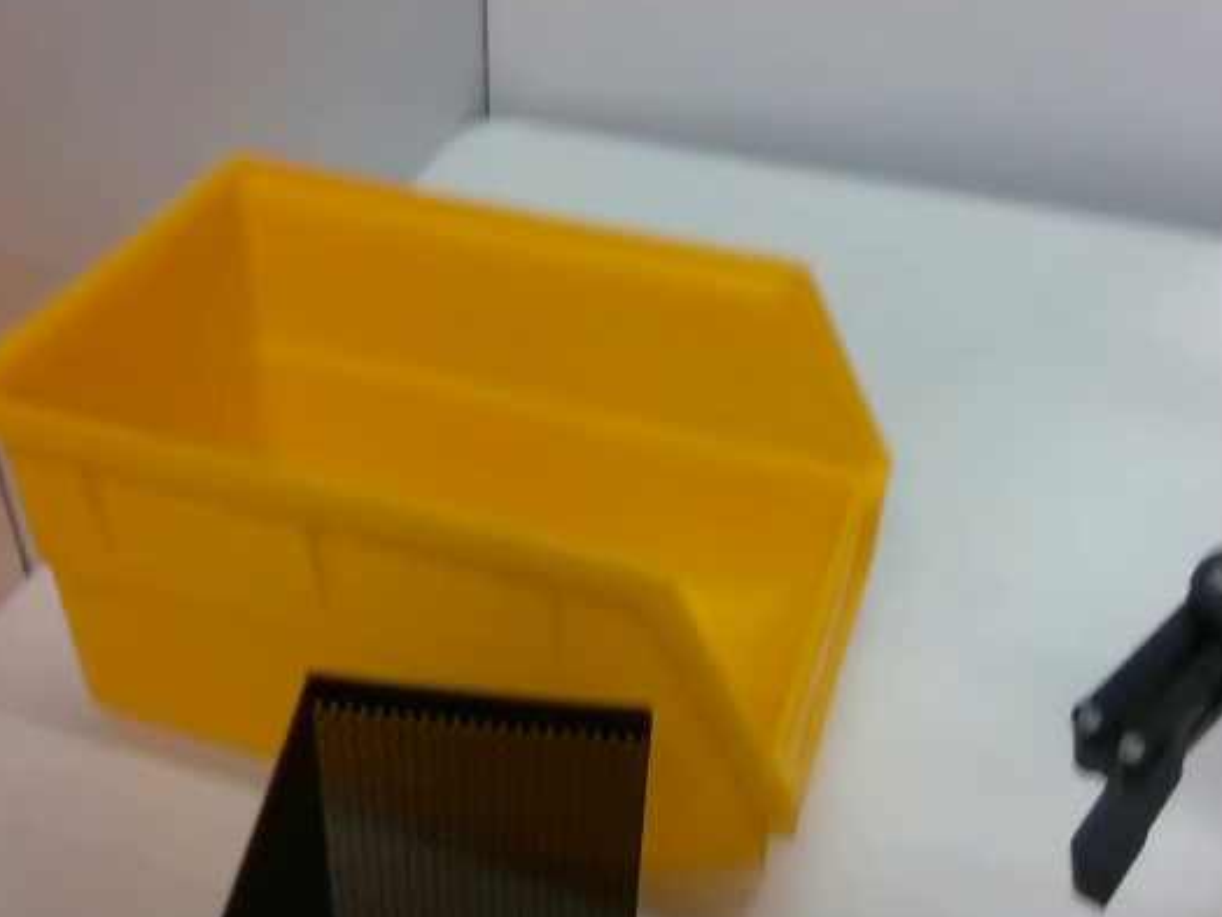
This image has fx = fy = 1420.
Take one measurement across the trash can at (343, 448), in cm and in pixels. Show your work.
True size ~ 24.9 cm
Endpoints: (12, 329), (853, 632)
Size in the image = sqrt((853 - 12)**2 + (632 - 329)**2) = 894 px
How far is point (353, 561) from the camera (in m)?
0.343
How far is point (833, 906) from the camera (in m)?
0.387
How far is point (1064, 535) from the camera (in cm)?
51.1
